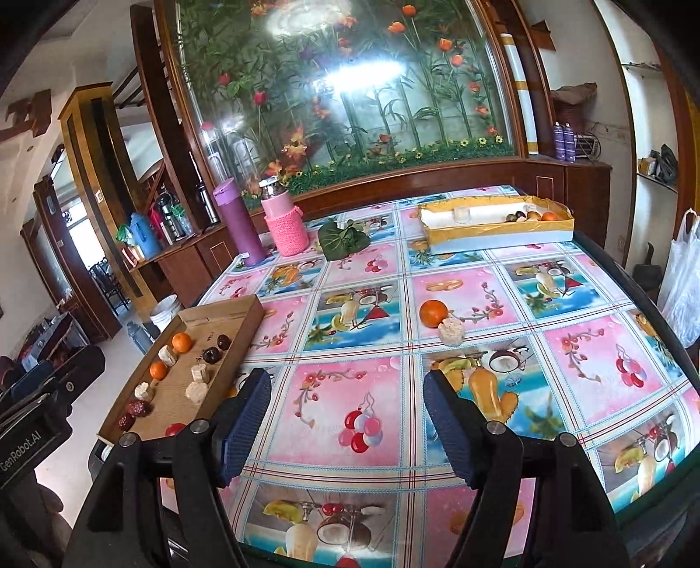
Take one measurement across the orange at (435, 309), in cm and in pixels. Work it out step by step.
True size ≈ 3.3 cm
Edges: (422, 322), (443, 302)
Size in the image = √((443 − 422)² + (322 − 302)²) = 29 px
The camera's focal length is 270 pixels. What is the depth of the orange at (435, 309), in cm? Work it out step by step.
Depth = focal length × true size / size in the image = 270 × 3.3 / 29 = 30.7 cm
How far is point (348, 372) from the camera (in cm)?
28.4
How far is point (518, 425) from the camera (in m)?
0.174
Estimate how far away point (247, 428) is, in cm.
8.3
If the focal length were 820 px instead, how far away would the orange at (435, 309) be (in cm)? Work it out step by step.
Depth = focal length × true size / size in the image = 820 × 3.3 / 29 = 93.3 cm
